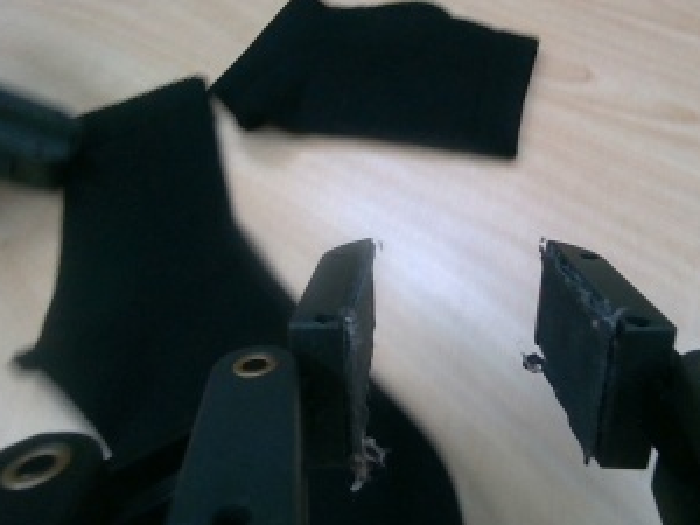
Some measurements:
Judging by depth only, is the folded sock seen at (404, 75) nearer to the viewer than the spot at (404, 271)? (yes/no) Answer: No
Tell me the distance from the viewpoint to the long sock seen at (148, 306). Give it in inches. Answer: 8.1in
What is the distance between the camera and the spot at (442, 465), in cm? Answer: 15.6cm
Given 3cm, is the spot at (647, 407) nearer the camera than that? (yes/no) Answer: No
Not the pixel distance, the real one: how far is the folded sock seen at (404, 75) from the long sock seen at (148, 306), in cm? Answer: 15.0cm
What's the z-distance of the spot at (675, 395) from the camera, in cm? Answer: 6.4cm
